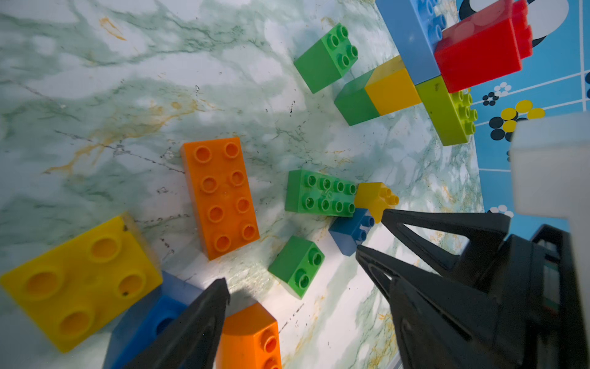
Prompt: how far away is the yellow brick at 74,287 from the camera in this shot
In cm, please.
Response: 7.2

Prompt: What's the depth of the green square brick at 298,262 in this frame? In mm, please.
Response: 145

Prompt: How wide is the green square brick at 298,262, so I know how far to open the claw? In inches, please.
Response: 1.2

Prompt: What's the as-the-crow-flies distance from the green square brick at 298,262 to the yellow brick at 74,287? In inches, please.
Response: 4.2

